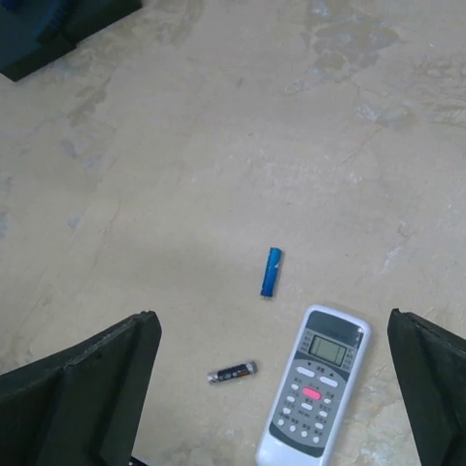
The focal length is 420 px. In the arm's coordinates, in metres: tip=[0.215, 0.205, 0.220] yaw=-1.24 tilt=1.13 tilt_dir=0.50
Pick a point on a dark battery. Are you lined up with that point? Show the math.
Dark battery: at (233, 372)
Spot straight below the gripper: (359, 340)
Gap right in the image ≈ -0.107 m
Gap up in the image ≈ -0.023 m
Image right, in the arm's axes = (cos(yaw), sin(yaw)) = (cos(-1.24), sin(-1.24)) = (0.325, -0.946)
Image up, in the arm's axes = (-sin(yaw), cos(yaw)) = (0.946, 0.325)
Move = gap right × image right + gap up × image up = -0.107 × (0.325, -0.946) + (-0.023) × (0.946, 0.325) = (-0.057, 0.094) m
New position = tip + move = (0.215, 0.205) + (-0.057, 0.094) = (0.158, 0.299) m
Distance to move = √((-0.057)² + 0.094²) = 0.110 m
Lined up (within 0.02 m)? 0.110 ≥ 0.02, so no
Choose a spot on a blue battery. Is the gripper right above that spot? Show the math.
Blue battery: at (271, 271)
Spot straight below the gripper: (359, 340)
Gap right in the image ≈ -0.073 m
Gap up in the image ≈ 0.060 m
Image right, in the arm's axes = (cos(yaw), sin(yaw)) = (cos(-1.24), sin(-1.24)) = (0.325, -0.946)
Image up, in the arm's axes = (-sin(yaw), cos(yaw)) = (0.946, 0.325)
Move = gap right × image right + gap up × image up = -0.073 × (0.325, -0.946) + 0.060 × (0.946, 0.325) = (0.033, 0.089) m
New position = tip + move = (0.215, 0.205) + (0.033, 0.089) = (0.248, 0.294) m
Distance to move = √(0.033² + 0.089²) = 0.095 m
Lined up (within 0.02 m)? 0.095 ≥ 0.02, so no
